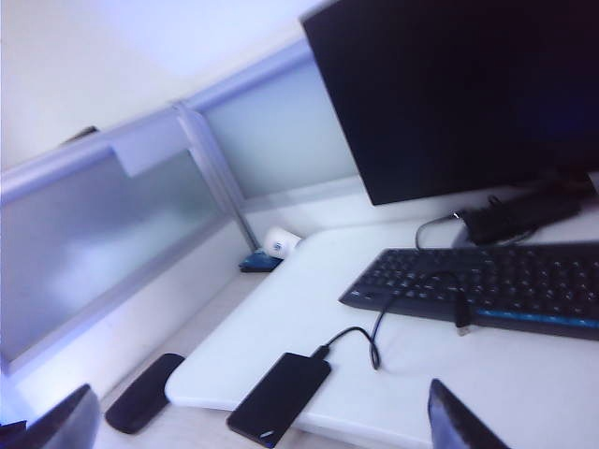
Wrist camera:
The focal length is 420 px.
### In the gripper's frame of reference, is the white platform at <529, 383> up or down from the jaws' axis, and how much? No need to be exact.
Go 25 cm down.

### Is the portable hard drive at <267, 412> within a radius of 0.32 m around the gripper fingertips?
No.

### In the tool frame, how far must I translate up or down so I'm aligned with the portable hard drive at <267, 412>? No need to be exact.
Move 36 cm down.

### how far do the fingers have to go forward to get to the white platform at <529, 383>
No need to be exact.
I'd say 20 cm.

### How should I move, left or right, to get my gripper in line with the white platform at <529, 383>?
right

